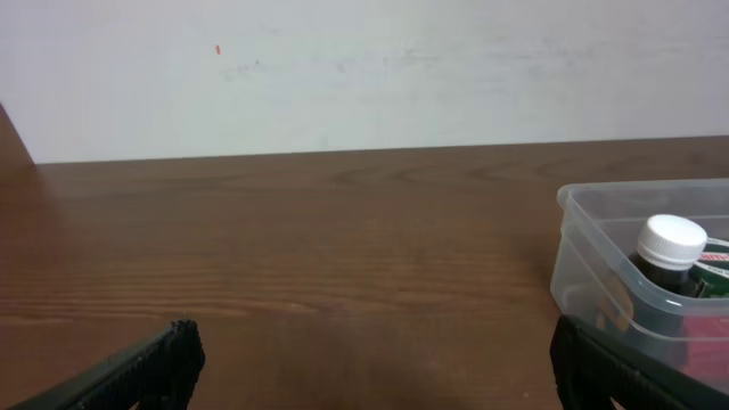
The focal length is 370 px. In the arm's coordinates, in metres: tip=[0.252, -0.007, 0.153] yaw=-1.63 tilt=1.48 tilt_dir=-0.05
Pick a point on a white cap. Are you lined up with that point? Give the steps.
White cap: pixel (672, 239)
Spot straight below the gripper: below the image
Error right in the image ≈ 0.172 m
Error up in the image ≈ 0.105 m
Image right, in the arm's axes = (cos(yaw), sin(yaw)) = (cos(-1.63), sin(-1.63)) = (-0.059, -0.998)
Image up, in the arm's axes = (-sin(yaw), cos(yaw)) = (0.998, -0.059)
Move = error right × image right + error up × image up = 0.172 × (-0.059, -0.998) + 0.105 × (0.998, -0.059) = (0.095, -0.178) m
Goal = tip + move = (0.252, -0.007) + (0.095, -0.178) = (0.347, -0.185) m
Length of the move = √(0.095² + (-0.178)²) = 0.202 m
Lined up (within 0.02 m)? 0.202 ≥ 0.02, so no
